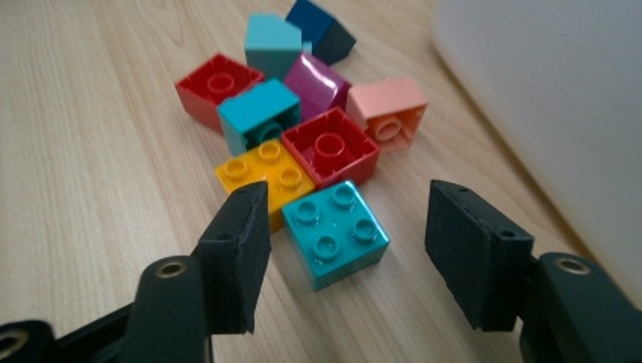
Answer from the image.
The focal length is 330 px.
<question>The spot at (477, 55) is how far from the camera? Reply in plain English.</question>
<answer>Maybe 168 mm.</answer>
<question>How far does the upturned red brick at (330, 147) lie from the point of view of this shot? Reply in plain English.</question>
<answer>Looks like 148 mm.</answer>
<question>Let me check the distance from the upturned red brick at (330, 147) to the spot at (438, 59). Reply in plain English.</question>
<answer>My estimate is 116 mm.</answer>
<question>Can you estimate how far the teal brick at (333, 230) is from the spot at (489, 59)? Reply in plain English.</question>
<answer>Approximately 117 mm.</answer>
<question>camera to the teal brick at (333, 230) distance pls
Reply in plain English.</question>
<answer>About 123 mm.</answer>
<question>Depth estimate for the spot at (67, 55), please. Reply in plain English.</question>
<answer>203 mm from the camera.</answer>
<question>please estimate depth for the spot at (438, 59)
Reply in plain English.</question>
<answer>213 mm or so.</answer>
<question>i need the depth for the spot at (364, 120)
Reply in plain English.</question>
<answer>About 142 mm from the camera.</answer>
